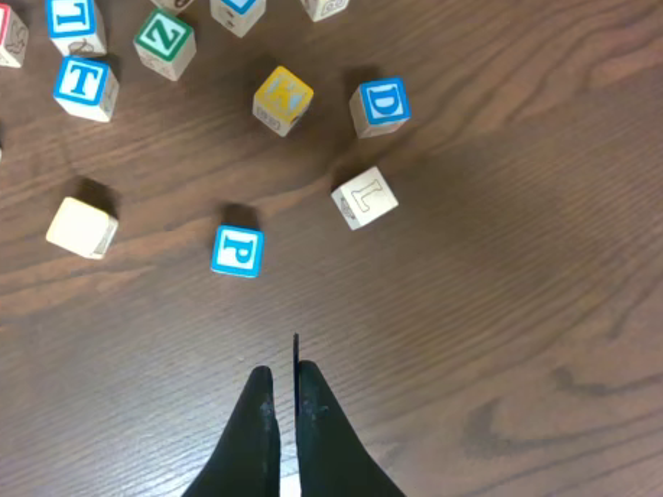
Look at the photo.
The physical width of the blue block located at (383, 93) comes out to 31 mm.
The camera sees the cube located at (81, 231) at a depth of 296 mm.
